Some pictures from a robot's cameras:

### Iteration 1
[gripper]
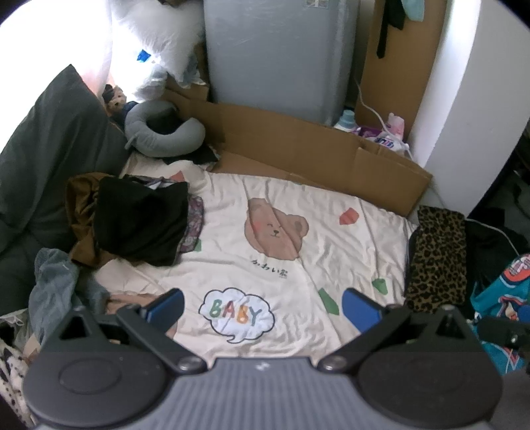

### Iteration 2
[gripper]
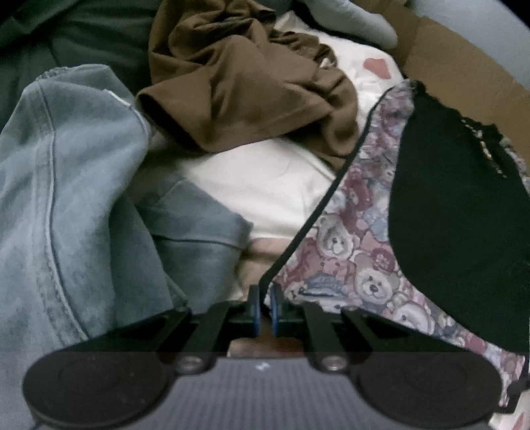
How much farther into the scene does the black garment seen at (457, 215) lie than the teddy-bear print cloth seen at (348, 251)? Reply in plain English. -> Subtracting the depth of the teddy-bear print cloth seen at (348, 251) from that of the black garment seen at (457, 215) gives 3.6cm.
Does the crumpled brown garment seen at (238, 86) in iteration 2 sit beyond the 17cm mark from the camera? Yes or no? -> yes
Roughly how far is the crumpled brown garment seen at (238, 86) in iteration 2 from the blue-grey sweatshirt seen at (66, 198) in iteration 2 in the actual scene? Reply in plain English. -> The real-world distance between the crumpled brown garment seen at (238, 86) in iteration 2 and the blue-grey sweatshirt seen at (66, 198) in iteration 2 is approximately 21.8cm.
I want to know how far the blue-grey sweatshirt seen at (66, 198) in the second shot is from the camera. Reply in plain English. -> As far as I can tell, the blue-grey sweatshirt seen at (66, 198) in the second shot is 8.4cm from the camera.
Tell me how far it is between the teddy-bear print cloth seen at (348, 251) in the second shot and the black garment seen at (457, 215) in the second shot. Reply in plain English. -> As the crow flies, the teddy-bear print cloth seen at (348, 251) in the second shot to the black garment seen at (457, 215) in the second shot is 18.7cm.
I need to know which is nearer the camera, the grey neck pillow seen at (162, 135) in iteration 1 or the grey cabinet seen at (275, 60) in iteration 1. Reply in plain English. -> Between the grey neck pillow seen at (162, 135) in iteration 1 and the grey cabinet seen at (275, 60) in iteration 1, the one more in the foreground is the grey cabinet.
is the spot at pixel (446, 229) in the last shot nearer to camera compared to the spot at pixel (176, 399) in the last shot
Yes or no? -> no
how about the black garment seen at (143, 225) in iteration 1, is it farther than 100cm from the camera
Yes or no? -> no
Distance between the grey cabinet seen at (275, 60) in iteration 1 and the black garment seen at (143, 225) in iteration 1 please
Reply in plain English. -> The estimated distance from the black garment seen at (143, 225) in iteration 1 to the grey cabinet seen at (275, 60) in iteration 1 is 61.5cm.
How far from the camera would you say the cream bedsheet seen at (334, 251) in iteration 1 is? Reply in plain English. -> Looking through the camera, the cream bedsheet seen at (334, 251) in iteration 1 is about 65.4cm away.
